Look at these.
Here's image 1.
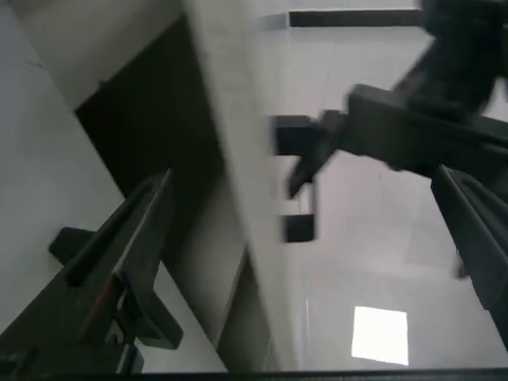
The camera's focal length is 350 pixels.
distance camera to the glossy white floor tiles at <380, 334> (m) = 0.730
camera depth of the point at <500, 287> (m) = 0.083
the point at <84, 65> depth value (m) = 0.176
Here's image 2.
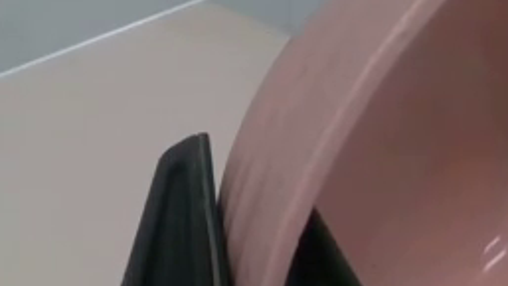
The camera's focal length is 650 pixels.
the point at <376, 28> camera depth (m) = 0.079
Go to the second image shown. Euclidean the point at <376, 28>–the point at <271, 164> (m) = 0.022
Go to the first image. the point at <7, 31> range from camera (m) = 0.136
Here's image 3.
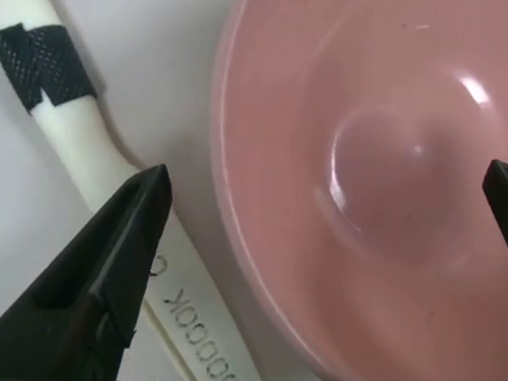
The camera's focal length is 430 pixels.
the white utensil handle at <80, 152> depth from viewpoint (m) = 0.153
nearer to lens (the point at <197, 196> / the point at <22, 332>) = point at <22, 332>
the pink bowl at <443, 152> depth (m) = 0.162
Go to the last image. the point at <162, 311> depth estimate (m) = 0.152
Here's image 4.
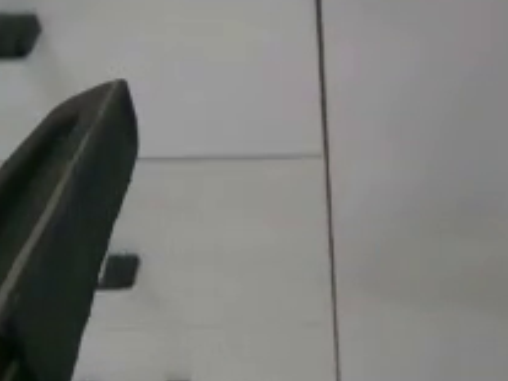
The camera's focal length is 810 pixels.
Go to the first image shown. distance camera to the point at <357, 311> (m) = 0.777
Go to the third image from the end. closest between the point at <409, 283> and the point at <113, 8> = point at <409, 283>
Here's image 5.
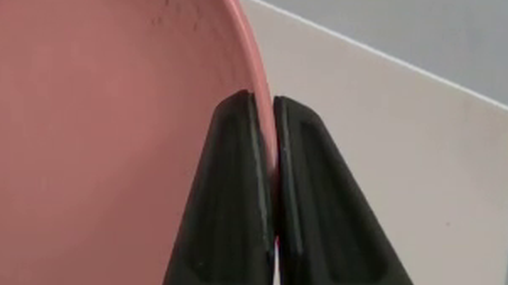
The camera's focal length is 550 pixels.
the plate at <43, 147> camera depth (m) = 0.163
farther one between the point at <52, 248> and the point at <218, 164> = point at <52, 248>
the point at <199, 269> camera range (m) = 0.081
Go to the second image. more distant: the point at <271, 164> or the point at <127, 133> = point at <127, 133>
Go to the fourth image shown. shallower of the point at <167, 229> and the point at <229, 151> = point at <229, 151>
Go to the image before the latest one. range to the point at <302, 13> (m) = 0.385
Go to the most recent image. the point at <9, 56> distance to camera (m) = 0.169
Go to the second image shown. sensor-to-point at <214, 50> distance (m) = 0.846
